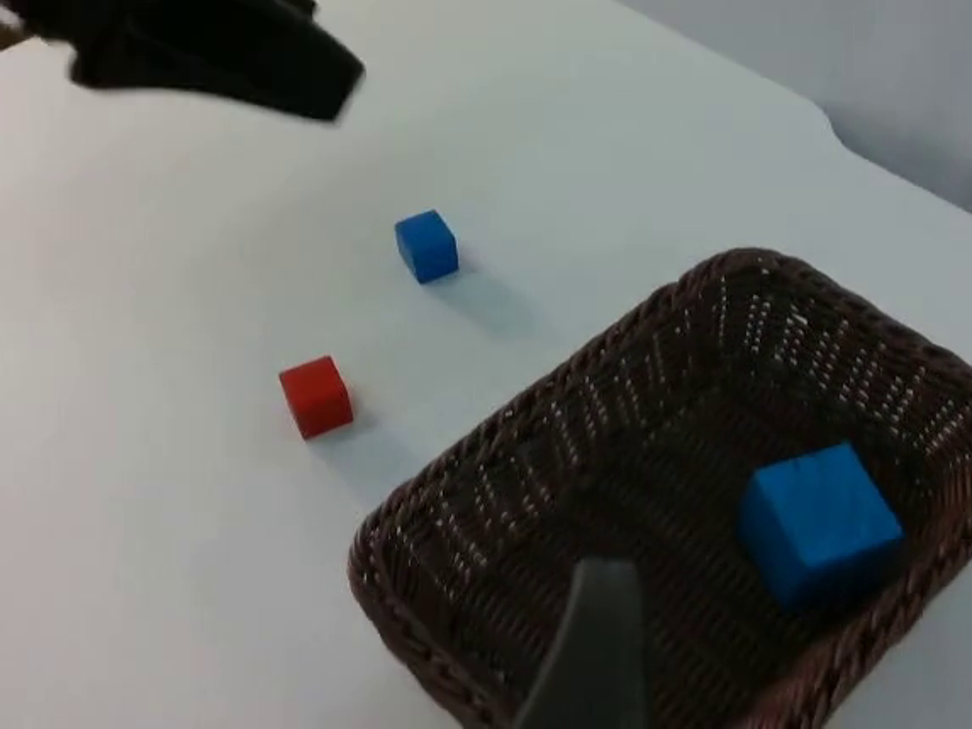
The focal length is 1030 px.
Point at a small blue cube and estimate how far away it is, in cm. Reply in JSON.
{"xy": [426, 246], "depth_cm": 62.1}
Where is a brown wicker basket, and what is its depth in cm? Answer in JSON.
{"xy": [511, 477], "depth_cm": 49.1}
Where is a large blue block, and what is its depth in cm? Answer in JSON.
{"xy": [818, 523], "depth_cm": 45.3}
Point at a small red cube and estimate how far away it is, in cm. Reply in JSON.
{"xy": [318, 395], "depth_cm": 54.5}
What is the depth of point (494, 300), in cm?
63.0
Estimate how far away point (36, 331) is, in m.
0.609
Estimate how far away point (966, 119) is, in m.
0.678
